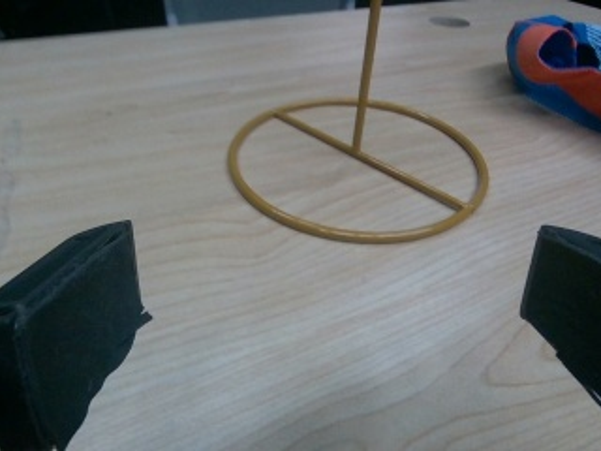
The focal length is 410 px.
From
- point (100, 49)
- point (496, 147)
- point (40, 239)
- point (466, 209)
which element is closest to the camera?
point (40, 239)

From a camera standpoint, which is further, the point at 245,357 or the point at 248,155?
the point at 248,155

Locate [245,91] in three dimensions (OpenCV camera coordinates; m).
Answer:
(-0.046, -0.111, 0.337)

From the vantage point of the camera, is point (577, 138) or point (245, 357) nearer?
point (245, 357)

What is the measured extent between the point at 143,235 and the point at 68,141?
0.388 feet

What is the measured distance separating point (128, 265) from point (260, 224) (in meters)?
0.131

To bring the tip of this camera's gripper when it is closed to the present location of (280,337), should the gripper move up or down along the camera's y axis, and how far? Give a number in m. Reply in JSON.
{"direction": "down", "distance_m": 0.037}

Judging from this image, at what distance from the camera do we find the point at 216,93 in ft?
1.093

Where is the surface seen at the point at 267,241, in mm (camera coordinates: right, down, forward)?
(-16, 8, 202)

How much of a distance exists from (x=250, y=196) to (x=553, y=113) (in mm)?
257

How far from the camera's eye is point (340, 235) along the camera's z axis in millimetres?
203

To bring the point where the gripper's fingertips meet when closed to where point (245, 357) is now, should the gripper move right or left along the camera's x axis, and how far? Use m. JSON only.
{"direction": "left", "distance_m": 0.029}

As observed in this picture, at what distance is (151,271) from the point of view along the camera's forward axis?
0.185 m

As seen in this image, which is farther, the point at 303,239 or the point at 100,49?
the point at 100,49

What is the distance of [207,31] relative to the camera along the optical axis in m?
0.458

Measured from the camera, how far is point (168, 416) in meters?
0.136

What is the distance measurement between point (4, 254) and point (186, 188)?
0.093 m

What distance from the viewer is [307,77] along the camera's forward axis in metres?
0.361

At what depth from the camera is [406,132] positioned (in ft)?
0.950

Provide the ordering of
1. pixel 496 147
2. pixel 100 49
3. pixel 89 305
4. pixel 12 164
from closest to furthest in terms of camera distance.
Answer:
pixel 89 305 → pixel 12 164 → pixel 496 147 → pixel 100 49

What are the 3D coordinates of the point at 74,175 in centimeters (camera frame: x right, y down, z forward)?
(-13.5, -3.0, 24.0)

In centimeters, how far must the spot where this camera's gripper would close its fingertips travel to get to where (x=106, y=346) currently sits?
6.0

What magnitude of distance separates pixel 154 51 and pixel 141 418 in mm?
369

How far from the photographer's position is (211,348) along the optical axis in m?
0.156

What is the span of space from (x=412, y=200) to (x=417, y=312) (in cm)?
7.9

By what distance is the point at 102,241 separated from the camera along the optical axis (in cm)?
7.7

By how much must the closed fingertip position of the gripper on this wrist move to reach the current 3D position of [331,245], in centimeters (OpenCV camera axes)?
(0.8, 0.2, 8.8)
